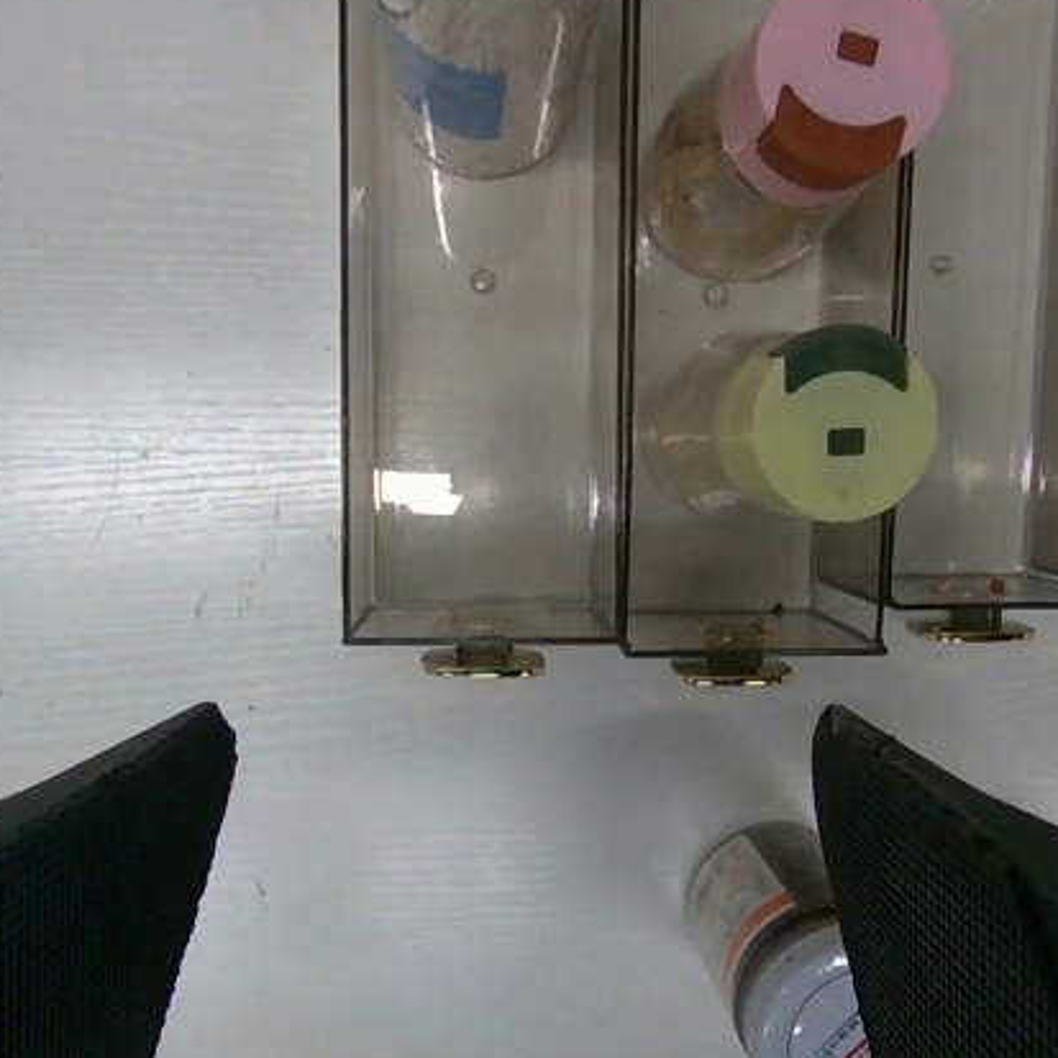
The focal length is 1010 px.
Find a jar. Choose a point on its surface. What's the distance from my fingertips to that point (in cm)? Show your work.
Where the fingertips would meet: pixel (514, 719), depth ≈ 14.9 cm
Jar: pixel (774, 142), depth ≈ 23.3 cm
Ahead = object depth - fingertip depth = 23.3 - 14.9 = 8.4 cm
Right of the fingertips ≈ 5.7 cm
Down from the fingertips ≈ -12.5 cm
Distance = √(ahead² + right² + down²) = √(8.4² + 5.7² + (-12.5)²) = 16.1 cm
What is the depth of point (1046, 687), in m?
0.37
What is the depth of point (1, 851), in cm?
9.0
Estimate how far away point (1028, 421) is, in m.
0.36
